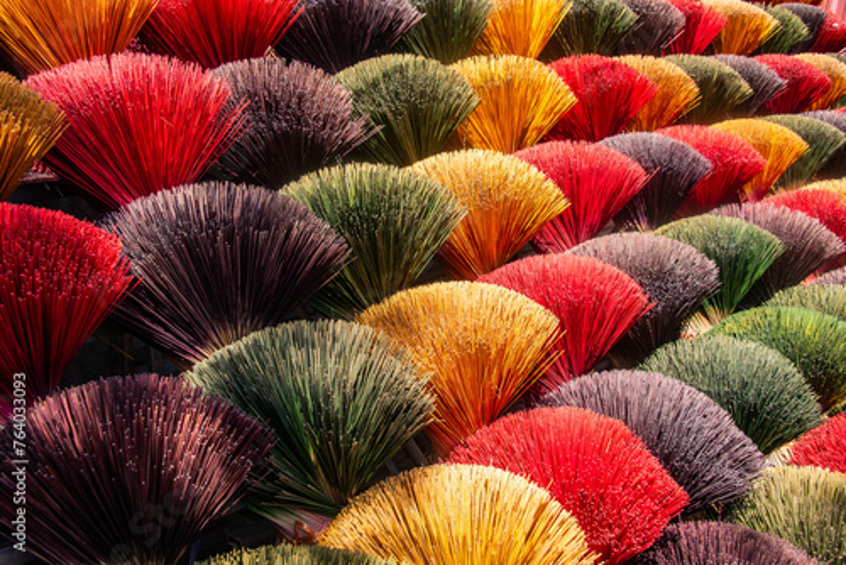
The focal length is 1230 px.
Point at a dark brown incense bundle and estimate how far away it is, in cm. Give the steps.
Pixel: (220, 264)
Edges: (117, 312), (342, 241)
Apparent size = sqrt((342 - 117)**2 + (312 - 241)**2) = 236 px
Physical size ~ 45.6 cm
Depth = focal length * physical size / apparent size = 1230 * 45.6 / 236 = 237.7 cm
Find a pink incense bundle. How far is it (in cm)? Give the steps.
Pixel: (137, 124)
Edges: (68, 127), (242, 120)
Apparent size = sqrt((242 - 68)**2 + (127 - 120)**2) = 174 px
Physical size ~ 35.0 cm
Depth = focal length * physical size / apparent size = 1230 * 35.0 / 174 = 247.4 cm
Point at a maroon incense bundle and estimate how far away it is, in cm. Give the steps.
Pixel: (672, 430)
Edges: (584, 376), (753, 481)
Apparent size = sqrt((753 - 584)**2 + (481 - 376)**2) = 199 px
Physical size ~ 39.3 cm
Depth = focal length * physical size / apparent size = 1230 * 39.3 / 199 = 242.9 cm
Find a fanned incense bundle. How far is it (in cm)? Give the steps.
Pixel: (320, 410)
Edges: (241, 340), (383, 464)
Apparent size = sqrt((383 - 241)**2 + (464 - 340)**2) = 189 px
Physical size ~ 33.6 cm
Depth = focal length * physical size / apparent size = 1230 * 33.6 / 189 = 218.7 cm
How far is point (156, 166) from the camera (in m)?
2.486
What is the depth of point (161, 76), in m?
2.506
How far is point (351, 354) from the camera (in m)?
2.239
